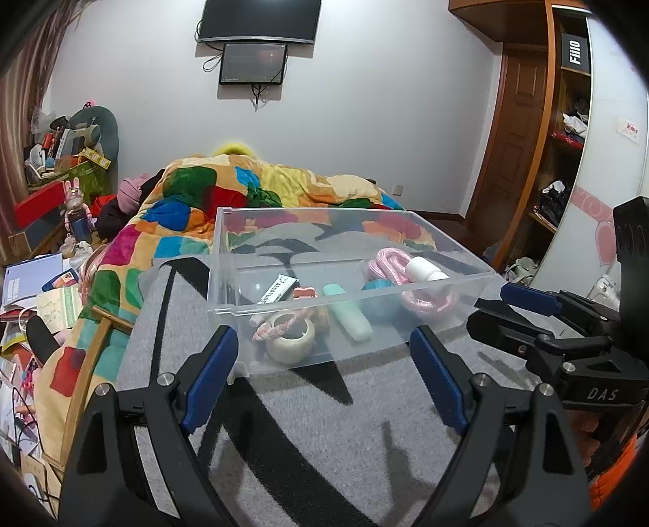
Prompt: Determine whether the point at [490, 237] is located at a distance greater than 1 m from the camera. Answer in JSON.
Response: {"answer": true}

Prompt: I need to know which of the point at [465, 120] and the point at [143, 373] is farther from the camera. Answer in JSON.
Response: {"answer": "point at [465, 120]"}

Prompt: Tell me the distance from the camera to the point at [455, 103]. (in metres) Roughly is fine. Answer in JSON.
Response: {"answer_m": 1.6}

